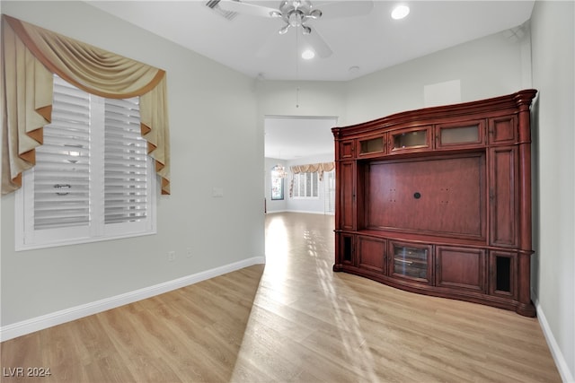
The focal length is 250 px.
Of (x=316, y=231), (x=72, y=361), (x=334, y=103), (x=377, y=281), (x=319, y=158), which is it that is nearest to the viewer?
(x=72, y=361)

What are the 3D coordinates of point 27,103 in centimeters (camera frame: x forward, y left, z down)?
(208, 216, -73)

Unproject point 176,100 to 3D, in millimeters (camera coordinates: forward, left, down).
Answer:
(3145, 1390, -1148)

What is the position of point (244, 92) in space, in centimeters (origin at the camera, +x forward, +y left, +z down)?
(396, 67, -156)

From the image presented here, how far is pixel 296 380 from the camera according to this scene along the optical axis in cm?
159

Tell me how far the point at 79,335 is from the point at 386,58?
4.58m

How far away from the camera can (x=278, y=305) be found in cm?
264

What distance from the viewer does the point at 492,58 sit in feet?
9.61

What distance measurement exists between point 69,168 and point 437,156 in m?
4.04

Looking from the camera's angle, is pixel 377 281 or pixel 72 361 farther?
pixel 377 281

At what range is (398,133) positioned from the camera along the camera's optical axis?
10.4 ft

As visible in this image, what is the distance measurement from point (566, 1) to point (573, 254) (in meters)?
1.61

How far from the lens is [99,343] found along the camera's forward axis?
202cm

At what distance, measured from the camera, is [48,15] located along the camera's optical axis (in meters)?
2.25

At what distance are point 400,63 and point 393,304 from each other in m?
3.20

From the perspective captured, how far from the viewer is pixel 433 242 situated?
286cm

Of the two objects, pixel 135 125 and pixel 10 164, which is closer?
pixel 10 164

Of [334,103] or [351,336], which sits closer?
[351,336]

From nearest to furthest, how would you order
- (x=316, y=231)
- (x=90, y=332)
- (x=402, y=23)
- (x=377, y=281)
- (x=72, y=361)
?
(x=72, y=361)
(x=90, y=332)
(x=402, y=23)
(x=377, y=281)
(x=316, y=231)

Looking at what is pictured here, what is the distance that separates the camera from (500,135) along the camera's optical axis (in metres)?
2.59

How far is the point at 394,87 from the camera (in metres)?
3.65

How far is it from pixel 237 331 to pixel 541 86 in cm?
350

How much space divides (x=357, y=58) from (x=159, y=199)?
317 centimetres
